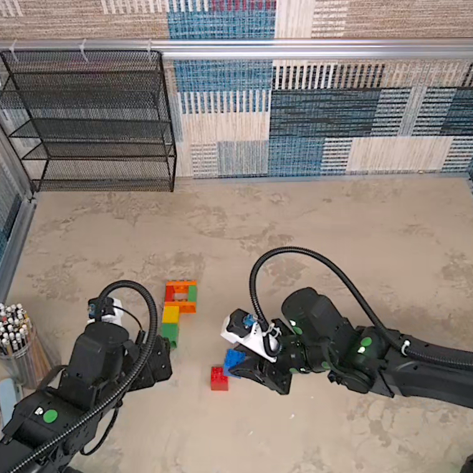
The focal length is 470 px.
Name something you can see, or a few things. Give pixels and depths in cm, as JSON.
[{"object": "black wire mesh shelf", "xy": [78, 120], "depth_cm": 112.0}, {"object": "cup of pens", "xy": [7, 330], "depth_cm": 76.7}]
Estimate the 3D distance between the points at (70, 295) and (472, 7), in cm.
101.5
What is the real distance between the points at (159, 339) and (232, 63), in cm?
61.1
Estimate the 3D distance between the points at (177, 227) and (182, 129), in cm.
24.0
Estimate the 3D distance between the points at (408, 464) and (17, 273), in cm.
88.4
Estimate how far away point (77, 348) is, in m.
0.575
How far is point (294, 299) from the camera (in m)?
0.670
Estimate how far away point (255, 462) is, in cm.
81.0
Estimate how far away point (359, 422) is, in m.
0.854
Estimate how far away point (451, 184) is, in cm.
122.2
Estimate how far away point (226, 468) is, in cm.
80.6
